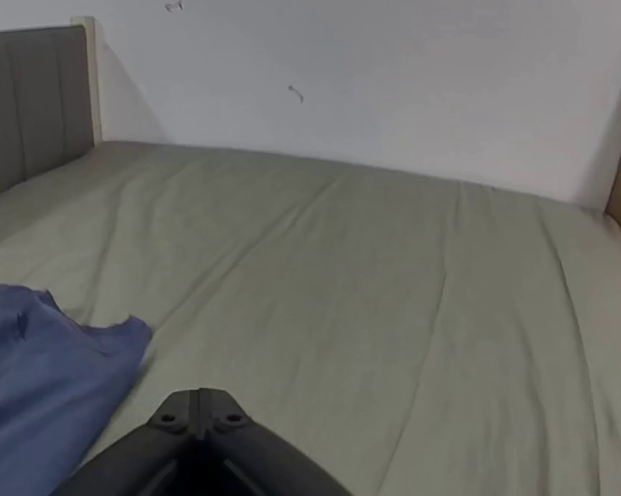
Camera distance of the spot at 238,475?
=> 0.073 m
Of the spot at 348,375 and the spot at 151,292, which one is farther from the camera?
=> The spot at 151,292
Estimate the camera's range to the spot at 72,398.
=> 0.313 m
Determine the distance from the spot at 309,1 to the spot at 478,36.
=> 0.419 m
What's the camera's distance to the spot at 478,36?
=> 0.884 m
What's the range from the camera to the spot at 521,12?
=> 0.838 m
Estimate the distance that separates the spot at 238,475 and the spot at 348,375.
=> 0.353 m
